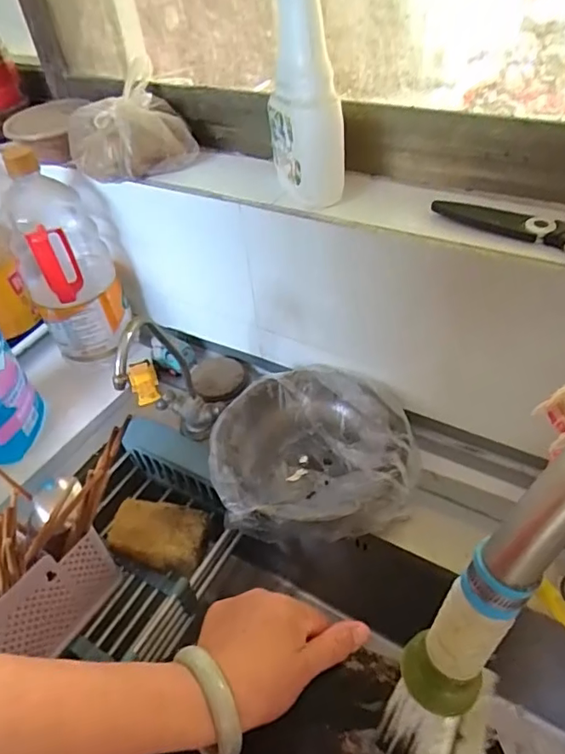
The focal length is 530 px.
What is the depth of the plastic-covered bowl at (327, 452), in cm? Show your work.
Edges: (208, 452), (418, 452)
True size ≈ 23.1 cm
Size in pixels = 418 − 208 = 210 px
Distance from the camera = focal length × true size / size in pixels = 530 × 23.1 / 210 = 58.3 cm
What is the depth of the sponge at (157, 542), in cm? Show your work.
Edges: (109, 525), (203, 545)
True size ≈ 11.0 cm
Size in pixels = √((203 − 109)² + (545 − 525)²) = 96 px
Distance from the camera = focal length × true size / size in pixels = 530 × 11.0 / 96 = 60.7 cm
